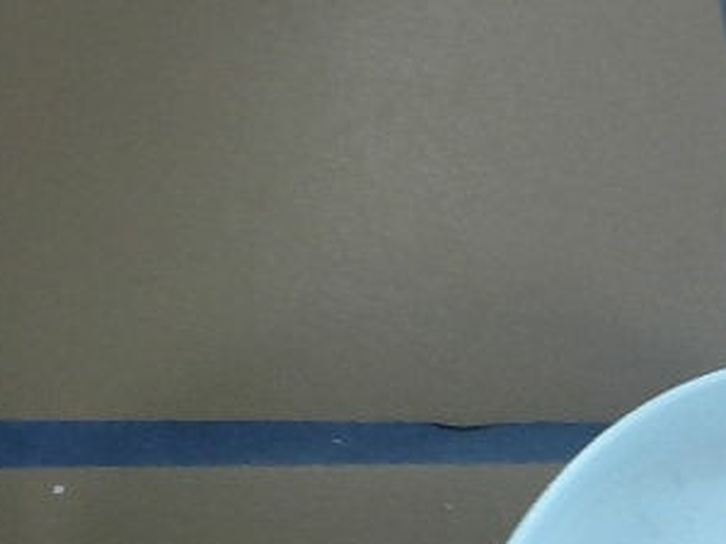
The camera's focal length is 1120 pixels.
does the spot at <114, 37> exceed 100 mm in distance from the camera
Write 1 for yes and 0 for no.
1

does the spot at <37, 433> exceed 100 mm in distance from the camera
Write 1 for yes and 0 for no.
1

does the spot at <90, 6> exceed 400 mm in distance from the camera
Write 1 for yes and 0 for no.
0

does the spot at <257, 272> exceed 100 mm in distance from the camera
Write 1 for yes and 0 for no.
1

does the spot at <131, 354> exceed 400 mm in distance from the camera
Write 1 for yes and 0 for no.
0

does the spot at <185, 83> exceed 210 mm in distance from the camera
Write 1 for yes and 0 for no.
1

